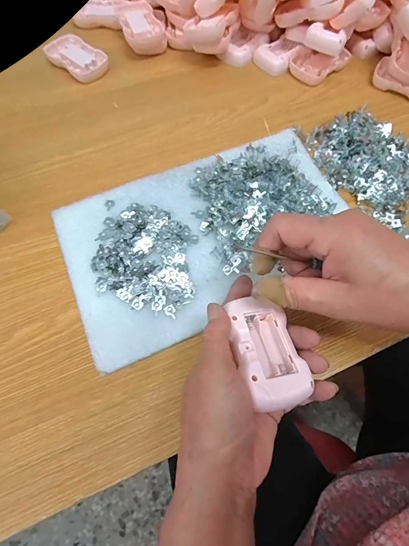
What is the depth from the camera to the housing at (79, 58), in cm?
43.4
